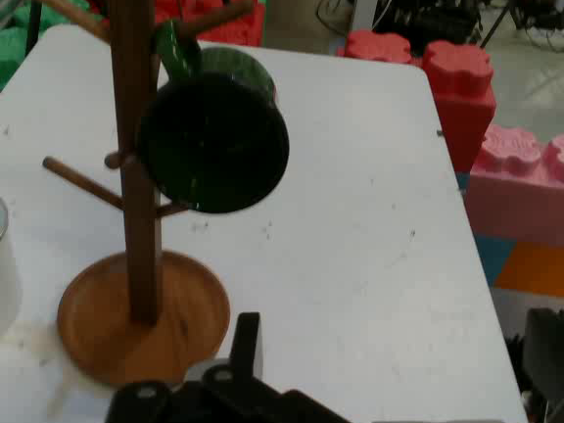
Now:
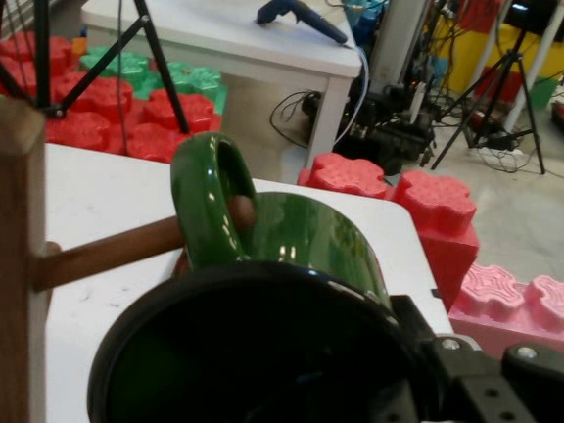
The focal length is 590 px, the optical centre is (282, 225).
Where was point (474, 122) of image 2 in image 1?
[522, 2]
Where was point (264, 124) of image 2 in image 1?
[311, 18]
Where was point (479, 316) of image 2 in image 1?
[499, 172]
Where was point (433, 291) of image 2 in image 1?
[438, 132]
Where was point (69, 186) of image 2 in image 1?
hidden
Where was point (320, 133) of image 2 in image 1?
[359, 17]
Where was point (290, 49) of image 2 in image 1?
out of view
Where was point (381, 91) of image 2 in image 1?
out of view
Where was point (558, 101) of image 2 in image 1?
out of view
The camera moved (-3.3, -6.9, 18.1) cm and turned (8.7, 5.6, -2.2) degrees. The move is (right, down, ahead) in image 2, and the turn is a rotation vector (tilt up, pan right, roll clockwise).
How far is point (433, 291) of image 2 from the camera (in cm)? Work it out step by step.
Same point in image 1: (438, 132)
Lens distortion: small
With the camera's turn undone = (438, 132) rotated by (-8.7, -5.6, 2.2) degrees = (378, 228)
Disparity in y = 228 − 291 = -63 px
Pixels from centre = 228 − 225 = 3 px
Depth = (focal length × move down − pixels from centre × move ahead) ÷ disparity = (590 × (-6.9) − 3 × 18.1) ÷ (-63) = (-4071 − 54.3) ÷ (-63) = -4125.3 ÷ (-63) = 65.5 cm
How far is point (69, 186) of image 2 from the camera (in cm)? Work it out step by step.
Same point in image 1: hidden, so can't triangulate
Depth ≈ 70.5 cm
